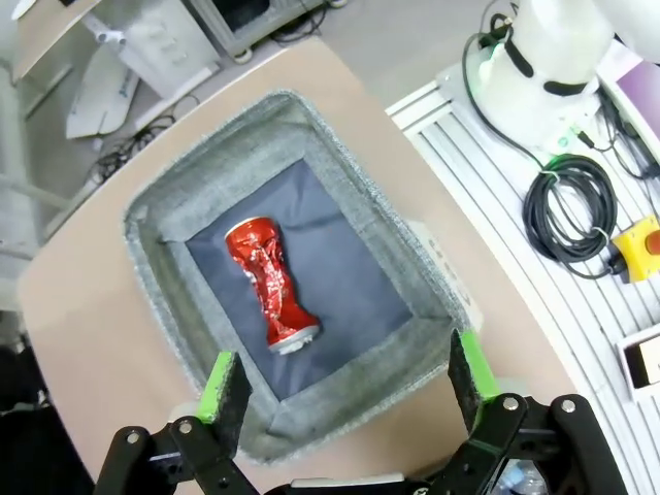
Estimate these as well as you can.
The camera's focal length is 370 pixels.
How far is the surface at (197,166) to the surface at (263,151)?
~74 millimeters

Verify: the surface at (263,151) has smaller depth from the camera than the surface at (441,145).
Yes

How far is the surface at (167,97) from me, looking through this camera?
~1480 millimeters

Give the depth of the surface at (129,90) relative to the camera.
~1507 millimeters

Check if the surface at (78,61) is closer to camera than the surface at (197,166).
No

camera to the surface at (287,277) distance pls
~345 millimeters

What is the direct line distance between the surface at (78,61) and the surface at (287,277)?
~2370 millimeters

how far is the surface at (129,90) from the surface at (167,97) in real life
~250 millimeters

